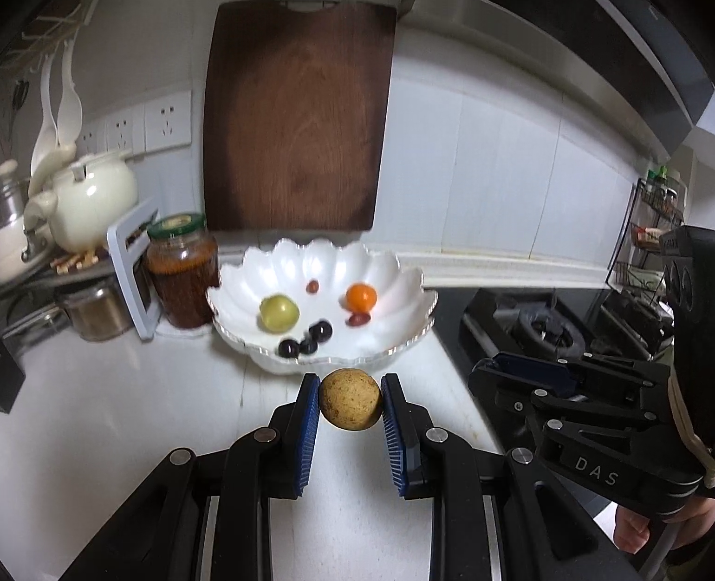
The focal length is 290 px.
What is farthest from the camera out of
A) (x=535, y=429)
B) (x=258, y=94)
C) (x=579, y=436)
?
(x=258, y=94)

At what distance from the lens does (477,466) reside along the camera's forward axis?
5.9 cm

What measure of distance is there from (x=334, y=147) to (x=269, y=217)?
0.14 m

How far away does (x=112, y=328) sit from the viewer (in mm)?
296

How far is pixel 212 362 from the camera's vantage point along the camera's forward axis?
0.995ft

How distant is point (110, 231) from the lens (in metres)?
0.22

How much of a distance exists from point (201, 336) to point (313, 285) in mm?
183

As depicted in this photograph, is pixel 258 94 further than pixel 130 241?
Yes

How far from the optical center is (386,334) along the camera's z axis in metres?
0.36

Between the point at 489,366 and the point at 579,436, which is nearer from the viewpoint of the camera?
the point at 579,436

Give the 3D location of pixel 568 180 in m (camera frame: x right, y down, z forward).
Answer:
(0.491, -0.264, 0.494)

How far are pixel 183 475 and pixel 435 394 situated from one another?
0.29 meters

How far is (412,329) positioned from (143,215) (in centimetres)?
39.1

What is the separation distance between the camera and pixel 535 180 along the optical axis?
0.48 meters

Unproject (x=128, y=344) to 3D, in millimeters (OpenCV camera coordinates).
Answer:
(-320, 70, 300)

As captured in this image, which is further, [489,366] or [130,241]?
[130,241]

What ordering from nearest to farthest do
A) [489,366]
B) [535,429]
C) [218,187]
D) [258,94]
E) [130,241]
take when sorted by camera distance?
[535,429] → [489,366] → [130,241] → [258,94] → [218,187]

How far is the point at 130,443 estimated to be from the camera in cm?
18.6

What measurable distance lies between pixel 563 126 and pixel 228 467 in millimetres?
727

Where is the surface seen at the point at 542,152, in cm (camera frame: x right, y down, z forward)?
(38.4, -29.4, 45.1)

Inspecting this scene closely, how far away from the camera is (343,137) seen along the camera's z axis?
37.0 centimetres

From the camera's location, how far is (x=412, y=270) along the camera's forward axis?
40.5cm

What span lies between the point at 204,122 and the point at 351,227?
28.4 cm
